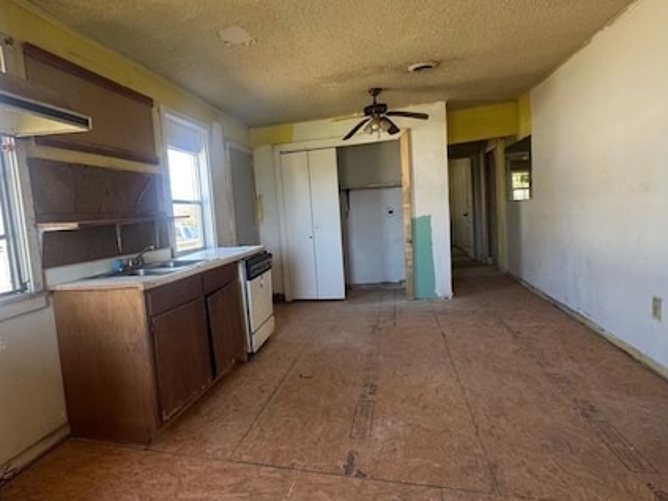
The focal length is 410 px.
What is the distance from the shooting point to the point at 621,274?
11.2 feet

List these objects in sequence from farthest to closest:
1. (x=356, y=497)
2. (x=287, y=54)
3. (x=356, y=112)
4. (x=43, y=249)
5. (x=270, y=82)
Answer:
(x=356, y=112), (x=270, y=82), (x=287, y=54), (x=43, y=249), (x=356, y=497)

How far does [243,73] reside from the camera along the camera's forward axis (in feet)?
11.2

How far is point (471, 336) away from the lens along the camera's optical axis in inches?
151

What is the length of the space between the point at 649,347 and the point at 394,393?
1737 millimetres

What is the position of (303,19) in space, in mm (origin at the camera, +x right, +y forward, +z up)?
(-215, 2597, 1457)

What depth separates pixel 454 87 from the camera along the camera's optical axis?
15.1 feet

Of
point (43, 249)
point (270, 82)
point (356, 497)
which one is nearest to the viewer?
point (356, 497)

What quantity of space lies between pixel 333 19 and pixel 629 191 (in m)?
2.40

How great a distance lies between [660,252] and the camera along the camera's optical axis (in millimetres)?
2930

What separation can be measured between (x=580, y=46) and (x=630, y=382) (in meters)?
2.65

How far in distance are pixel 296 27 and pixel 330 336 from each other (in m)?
2.63

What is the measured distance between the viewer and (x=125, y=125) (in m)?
2.77

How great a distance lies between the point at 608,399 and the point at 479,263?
5.52 metres

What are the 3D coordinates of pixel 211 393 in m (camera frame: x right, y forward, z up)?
(-0.87, 2.77, -1.00)

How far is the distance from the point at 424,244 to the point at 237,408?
342cm

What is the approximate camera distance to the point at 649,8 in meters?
2.89

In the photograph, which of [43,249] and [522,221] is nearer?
[43,249]

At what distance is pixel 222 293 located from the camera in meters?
3.00

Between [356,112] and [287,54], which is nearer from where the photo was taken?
[287,54]

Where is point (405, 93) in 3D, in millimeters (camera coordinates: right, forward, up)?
(735, 4662, 1712)

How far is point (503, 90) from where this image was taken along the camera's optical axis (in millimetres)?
4989

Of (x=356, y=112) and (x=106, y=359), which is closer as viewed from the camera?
(x=106, y=359)
